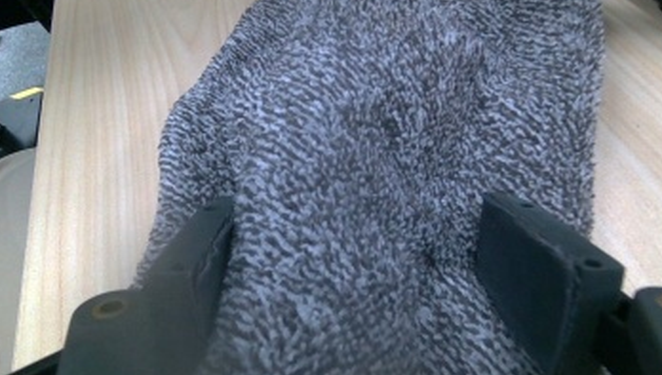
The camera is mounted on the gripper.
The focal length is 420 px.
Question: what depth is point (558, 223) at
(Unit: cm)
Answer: approx. 7.8 centimeters

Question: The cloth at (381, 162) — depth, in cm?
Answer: approx. 9.4 centimeters

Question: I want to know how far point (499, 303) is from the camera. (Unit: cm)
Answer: approx. 8.3 centimeters

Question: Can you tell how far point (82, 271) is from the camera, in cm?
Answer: approx. 13.2 centimeters

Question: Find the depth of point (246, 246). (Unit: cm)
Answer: approx. 8.1 centimeters

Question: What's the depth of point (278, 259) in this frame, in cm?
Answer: approx. 7.9 centimeters

